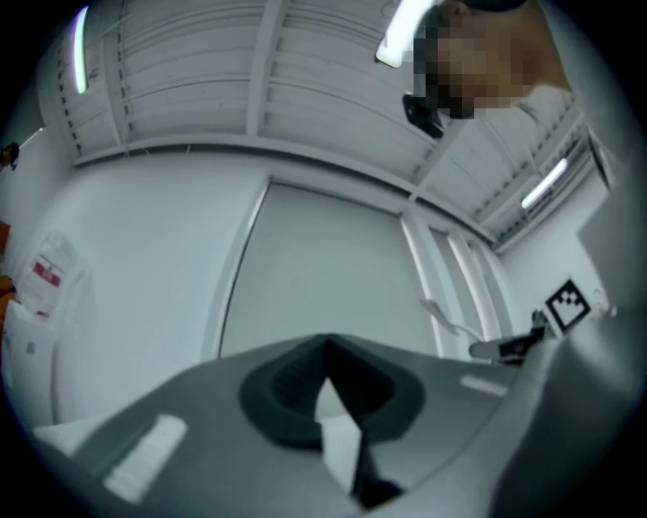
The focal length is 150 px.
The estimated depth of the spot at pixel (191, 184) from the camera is 84 centimeters.
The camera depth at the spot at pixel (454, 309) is 101 centimeters.
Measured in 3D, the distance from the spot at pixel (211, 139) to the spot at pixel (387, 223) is 197 centimeters.
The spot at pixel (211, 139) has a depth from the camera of 100 centimeters.
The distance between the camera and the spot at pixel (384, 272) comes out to 117 centimeters.
